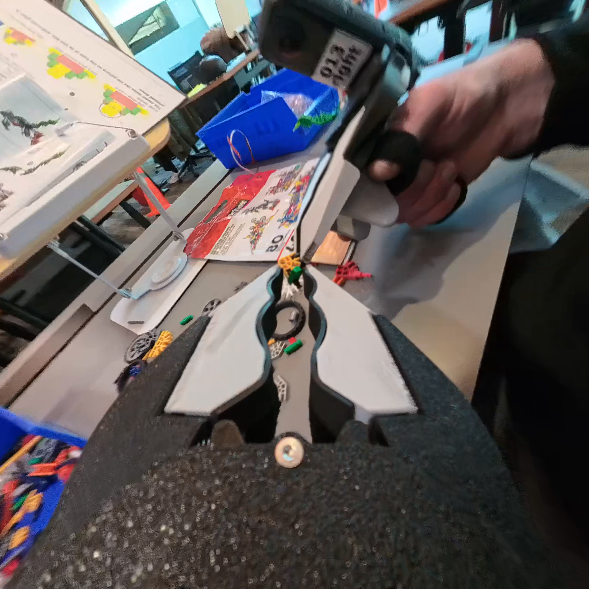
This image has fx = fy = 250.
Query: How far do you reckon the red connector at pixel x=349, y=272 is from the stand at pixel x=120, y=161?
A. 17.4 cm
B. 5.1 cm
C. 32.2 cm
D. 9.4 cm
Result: C
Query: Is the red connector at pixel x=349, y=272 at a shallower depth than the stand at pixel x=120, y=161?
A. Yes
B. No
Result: A
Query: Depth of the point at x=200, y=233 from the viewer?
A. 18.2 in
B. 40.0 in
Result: A
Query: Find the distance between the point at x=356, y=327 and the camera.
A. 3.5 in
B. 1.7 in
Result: A
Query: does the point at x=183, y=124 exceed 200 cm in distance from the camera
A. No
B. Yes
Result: B
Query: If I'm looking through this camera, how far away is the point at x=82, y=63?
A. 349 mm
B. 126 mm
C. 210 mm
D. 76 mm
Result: A
